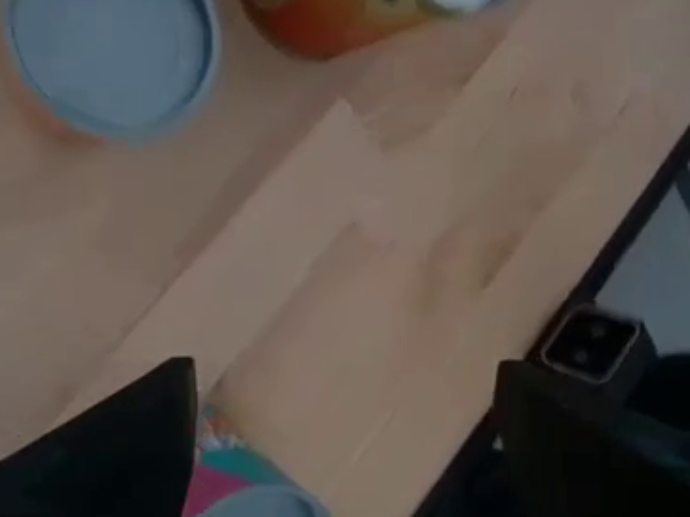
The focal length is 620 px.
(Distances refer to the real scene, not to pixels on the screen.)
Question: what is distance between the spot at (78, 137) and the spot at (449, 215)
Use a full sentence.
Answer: The spot at (78, 137) and the spot at (449, 215) sit about 189 mm from each other.

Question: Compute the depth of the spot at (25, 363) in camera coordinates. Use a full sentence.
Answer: From the lens, the spot at (25, 363) is about 230 mm away.

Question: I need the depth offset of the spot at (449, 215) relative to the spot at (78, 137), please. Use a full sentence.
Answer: The spot at (449, 215) is farther from the camera than the spot at (78, 137) by 102 mm.

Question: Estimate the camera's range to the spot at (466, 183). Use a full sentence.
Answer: Relative to the camera, the spot at (466, 183) sits at a depth of 337 mm.

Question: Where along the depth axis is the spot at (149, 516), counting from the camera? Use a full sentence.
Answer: The spot at (149, 516) lies at roughly 78 mm from the camera.

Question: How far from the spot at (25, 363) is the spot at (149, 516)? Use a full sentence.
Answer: The actual distance between the spot at (149, 516) and the spot at (25, 363) is close to 182 mm.

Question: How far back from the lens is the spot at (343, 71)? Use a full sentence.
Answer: The distance between the camera and the spot at (343, 71) comes out to 288 mm.

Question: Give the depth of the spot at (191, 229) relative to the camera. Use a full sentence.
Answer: The spot at (191, 229) appears at a camera distance of 259 mm.

